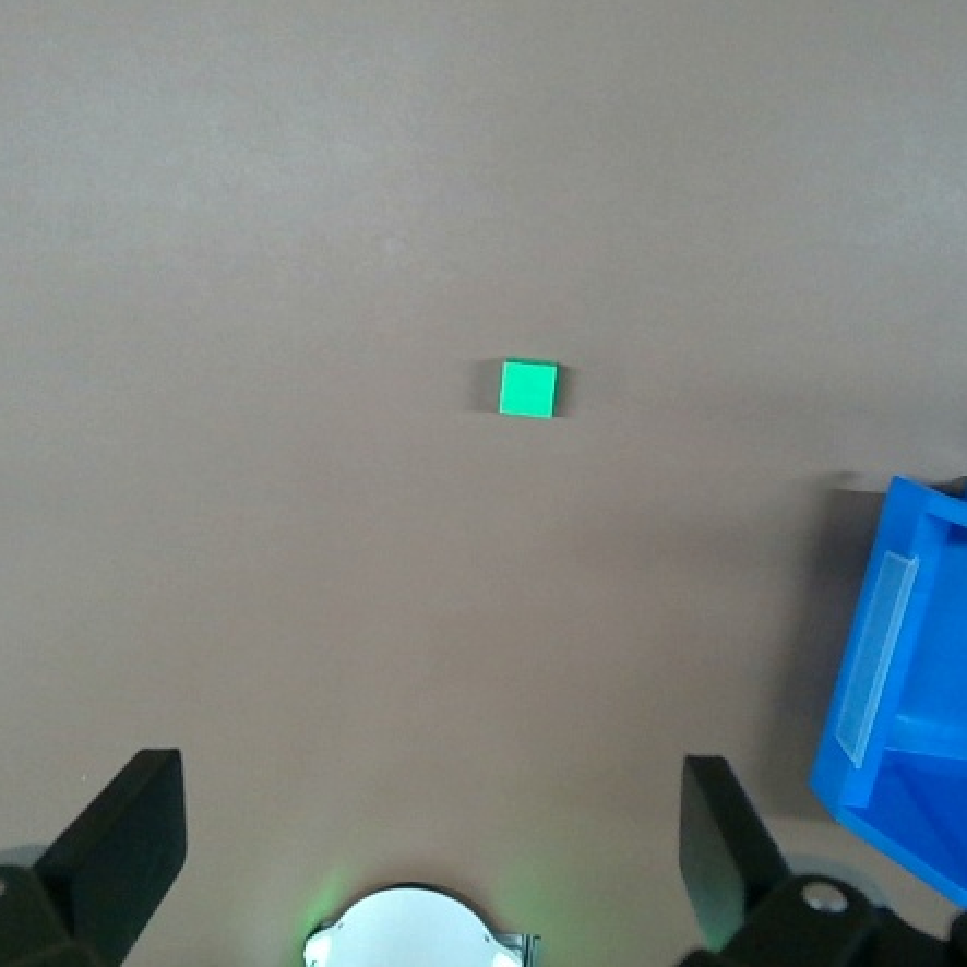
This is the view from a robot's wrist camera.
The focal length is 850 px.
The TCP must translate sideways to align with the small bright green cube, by 1.4 inches right.
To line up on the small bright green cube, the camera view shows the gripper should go up.
